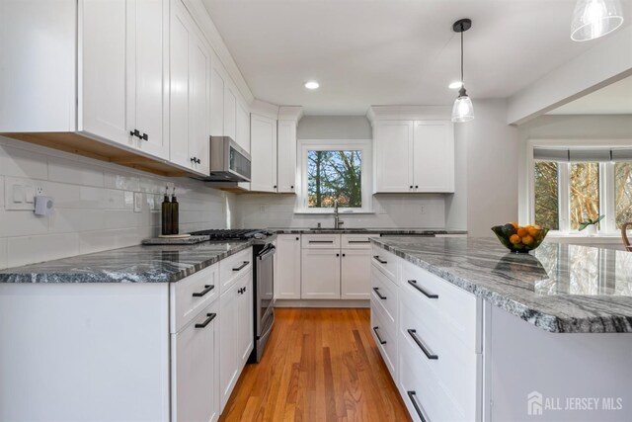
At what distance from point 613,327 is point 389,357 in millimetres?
1488

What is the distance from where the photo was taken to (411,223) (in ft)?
13.4

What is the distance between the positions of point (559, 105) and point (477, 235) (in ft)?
4.91

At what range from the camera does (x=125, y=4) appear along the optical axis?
1.27m

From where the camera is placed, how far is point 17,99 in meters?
1.02

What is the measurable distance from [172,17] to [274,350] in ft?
7.82

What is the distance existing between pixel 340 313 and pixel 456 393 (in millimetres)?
2477

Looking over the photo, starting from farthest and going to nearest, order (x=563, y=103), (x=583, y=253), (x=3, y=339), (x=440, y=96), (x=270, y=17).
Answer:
1. (x=440, y=96)
2. (x=563, y=103)
3. (x=270, y=17)
4. (x=583, y=253)
5. (x=3, y=339)

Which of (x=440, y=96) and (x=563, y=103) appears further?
(x=440, y=96)

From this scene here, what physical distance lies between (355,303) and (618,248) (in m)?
3.54

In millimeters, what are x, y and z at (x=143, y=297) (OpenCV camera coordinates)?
(-581, 293, 1009)

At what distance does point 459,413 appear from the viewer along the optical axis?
951 mm

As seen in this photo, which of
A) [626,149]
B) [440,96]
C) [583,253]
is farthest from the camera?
[626,149]

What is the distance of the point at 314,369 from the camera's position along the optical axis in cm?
212

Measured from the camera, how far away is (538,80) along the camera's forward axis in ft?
9.87

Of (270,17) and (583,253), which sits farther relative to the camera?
(270,17)

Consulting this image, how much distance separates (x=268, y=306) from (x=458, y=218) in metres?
2.53

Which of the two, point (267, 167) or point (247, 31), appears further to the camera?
point (267, 167)

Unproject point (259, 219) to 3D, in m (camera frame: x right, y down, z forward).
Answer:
(-0.77, 0.12, 4.06)

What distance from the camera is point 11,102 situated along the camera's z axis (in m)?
1.02

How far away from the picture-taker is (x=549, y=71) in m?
2.84

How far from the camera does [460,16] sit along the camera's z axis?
203cm

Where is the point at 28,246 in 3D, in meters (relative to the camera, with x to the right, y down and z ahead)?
(-1.11, 0.14, 1.16)
